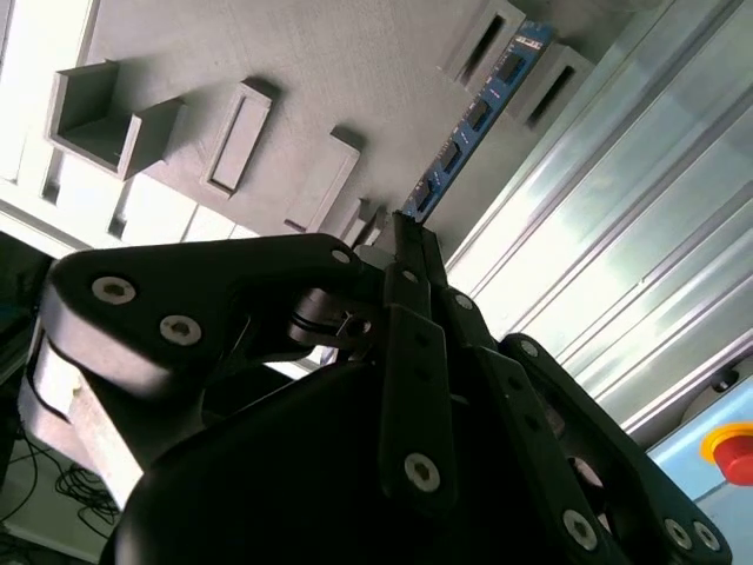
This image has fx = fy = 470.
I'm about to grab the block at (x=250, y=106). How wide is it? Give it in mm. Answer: about 18 mm
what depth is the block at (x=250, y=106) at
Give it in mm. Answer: about 218 mm
